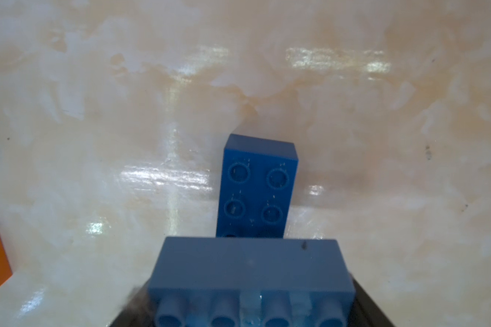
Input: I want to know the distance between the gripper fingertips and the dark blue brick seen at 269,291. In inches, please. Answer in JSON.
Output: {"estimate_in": 1.1}
